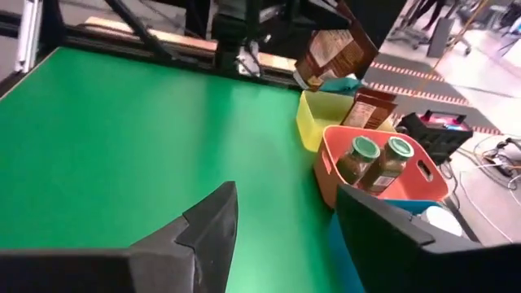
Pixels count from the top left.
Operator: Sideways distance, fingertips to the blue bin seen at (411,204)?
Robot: Right 217 mm
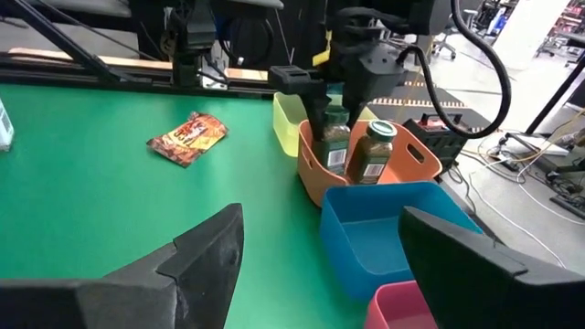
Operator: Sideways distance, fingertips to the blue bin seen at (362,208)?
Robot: Right 81 mm
